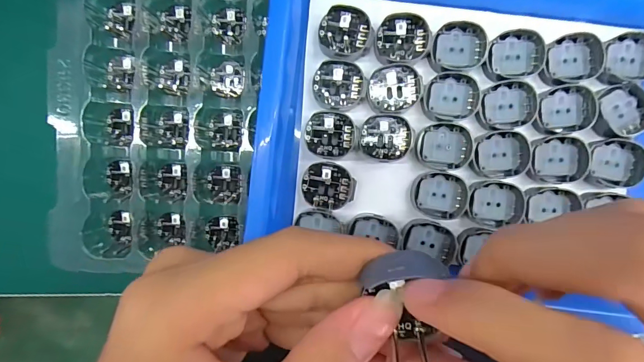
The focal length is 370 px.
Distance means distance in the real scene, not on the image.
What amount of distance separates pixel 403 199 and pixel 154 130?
15.9 cm

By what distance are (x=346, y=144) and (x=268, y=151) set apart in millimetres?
42

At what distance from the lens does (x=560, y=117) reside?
0.20m

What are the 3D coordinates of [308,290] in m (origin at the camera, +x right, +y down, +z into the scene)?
(-0.005, 0.037, 0.124)

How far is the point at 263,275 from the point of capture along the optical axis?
0.360 ft

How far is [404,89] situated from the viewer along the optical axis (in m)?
0.20

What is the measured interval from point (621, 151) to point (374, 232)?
0.451ft

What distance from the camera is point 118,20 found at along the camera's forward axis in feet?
0.74

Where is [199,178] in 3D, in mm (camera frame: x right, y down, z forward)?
(-77, -2, 232)

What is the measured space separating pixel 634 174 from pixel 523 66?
0.08 metres

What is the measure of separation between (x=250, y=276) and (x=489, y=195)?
5.75 inches

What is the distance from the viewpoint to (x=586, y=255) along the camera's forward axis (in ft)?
0.25

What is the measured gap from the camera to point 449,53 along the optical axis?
7.82 inches

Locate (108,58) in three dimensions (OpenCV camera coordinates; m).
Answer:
(-0.132, -0.075, 0.228)

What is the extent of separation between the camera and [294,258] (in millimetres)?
113

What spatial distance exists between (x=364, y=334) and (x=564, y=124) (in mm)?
165

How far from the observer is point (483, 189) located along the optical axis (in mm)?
201

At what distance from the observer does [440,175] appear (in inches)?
7.89
